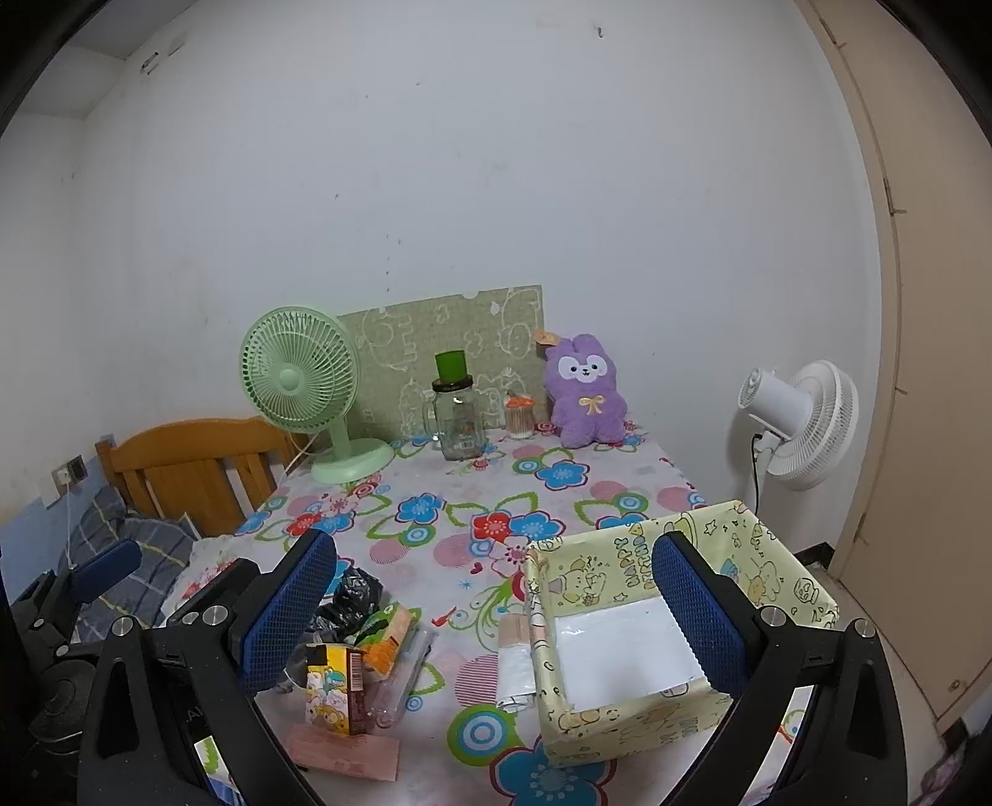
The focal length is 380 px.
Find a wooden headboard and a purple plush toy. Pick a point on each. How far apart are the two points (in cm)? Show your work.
Wooden headboard: pixel (177, 460), depth ≈ 80.3 cm
Purple plush toy: pixel (580, 376), depth ≈ 66.2 cm
Gap across the image ≈ 106.3 cm
Depth gap = 80.3 − 66.2 = 14.1 cm
Straight-line distance = √(gap across the image² + depth gap²) = √(106.3² + 14.1²) = 107.2 cm
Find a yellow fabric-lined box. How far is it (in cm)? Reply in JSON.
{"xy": [601, 569], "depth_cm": 28.6}
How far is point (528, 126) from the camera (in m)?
0.591
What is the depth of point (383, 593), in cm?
37.7
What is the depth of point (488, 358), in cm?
76.0
